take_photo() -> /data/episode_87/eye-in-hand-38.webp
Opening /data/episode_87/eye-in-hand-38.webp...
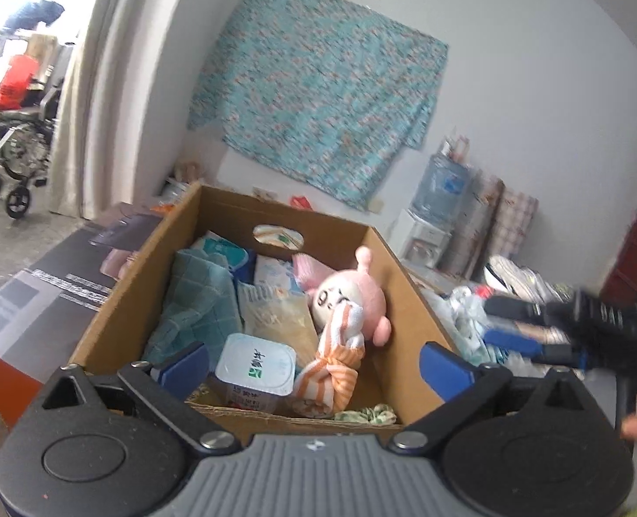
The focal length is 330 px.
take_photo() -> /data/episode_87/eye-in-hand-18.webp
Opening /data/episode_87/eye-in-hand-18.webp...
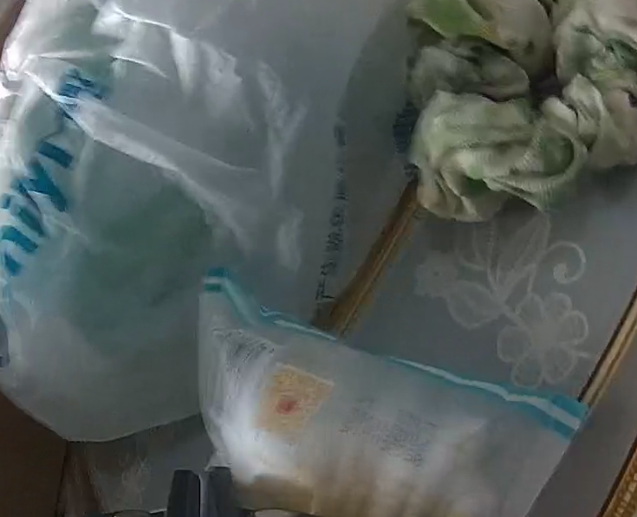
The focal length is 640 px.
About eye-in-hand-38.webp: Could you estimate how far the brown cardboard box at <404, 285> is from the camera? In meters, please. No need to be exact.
Approximately 0.4 m.
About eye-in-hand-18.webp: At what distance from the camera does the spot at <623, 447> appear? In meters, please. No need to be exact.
Approximately 0.1 m.
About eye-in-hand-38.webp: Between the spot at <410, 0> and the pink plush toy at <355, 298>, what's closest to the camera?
The pink plush toy at <355, 298>.
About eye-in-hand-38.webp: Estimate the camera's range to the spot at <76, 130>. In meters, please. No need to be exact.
Approximately 1.2 m.
